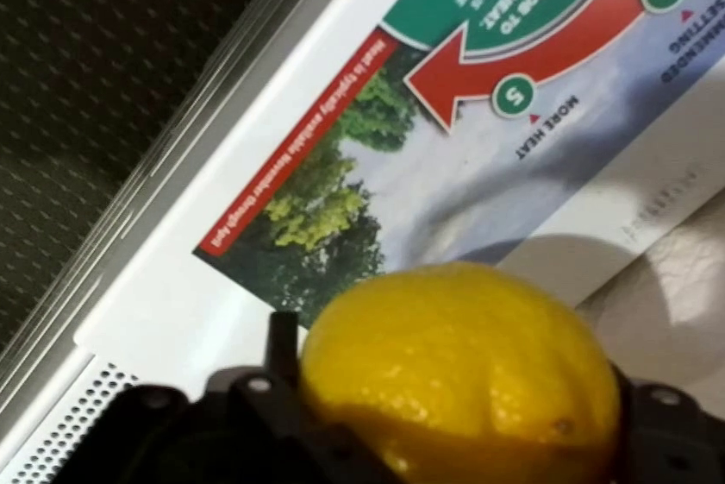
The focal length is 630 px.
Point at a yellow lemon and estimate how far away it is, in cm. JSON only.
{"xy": [463, 350], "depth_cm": 12.5}
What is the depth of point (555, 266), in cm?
19.5
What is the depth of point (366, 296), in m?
0.143
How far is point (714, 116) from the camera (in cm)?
17.1
